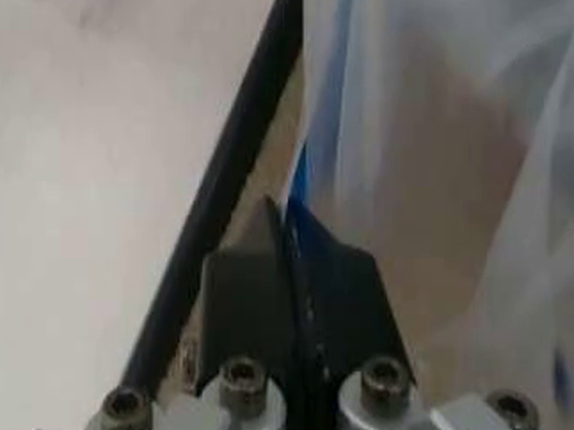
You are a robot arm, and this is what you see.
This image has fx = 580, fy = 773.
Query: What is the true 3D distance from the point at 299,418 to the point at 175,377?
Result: approx. 41.8 cm
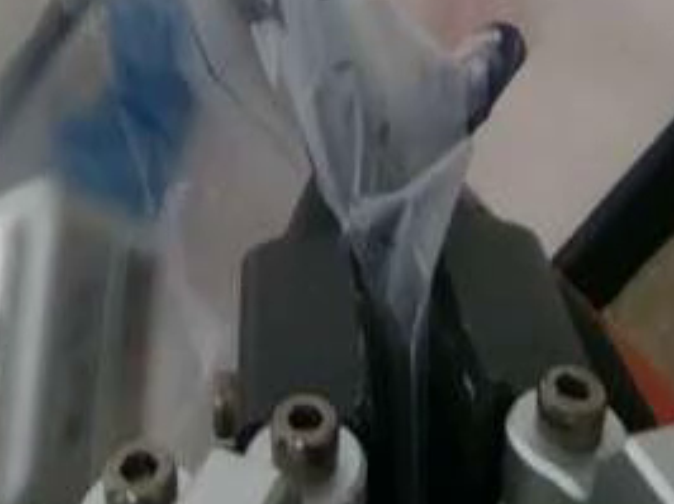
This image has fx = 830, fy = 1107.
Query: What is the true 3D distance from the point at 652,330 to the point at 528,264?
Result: approx. 42.4 cm
